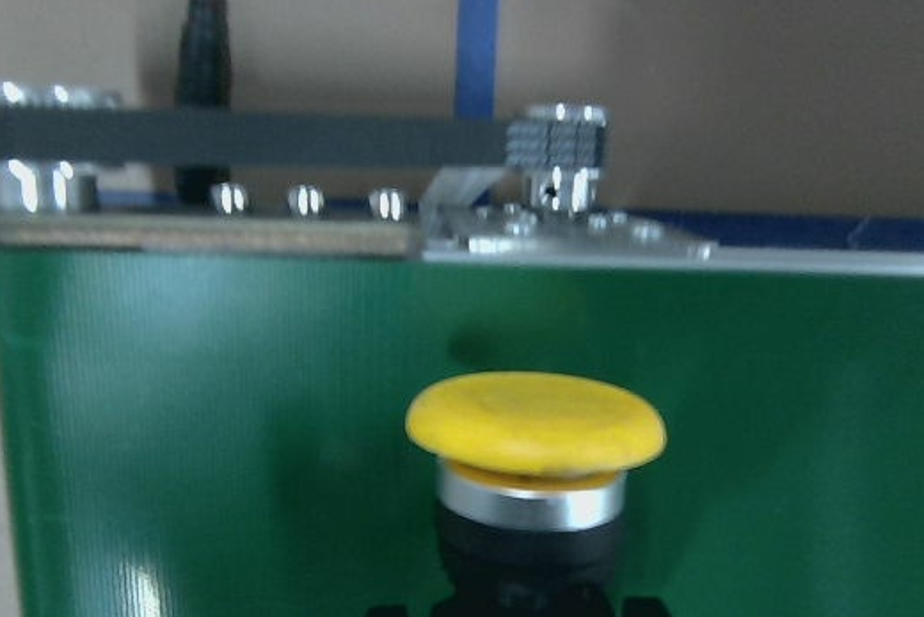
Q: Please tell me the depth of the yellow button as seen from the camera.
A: Roughly 0.134 meters.
